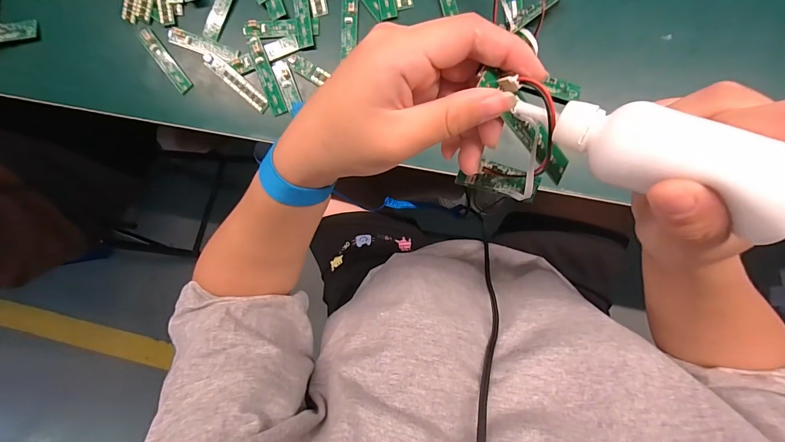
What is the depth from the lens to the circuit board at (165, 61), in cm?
39.6
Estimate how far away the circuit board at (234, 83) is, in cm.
38.7
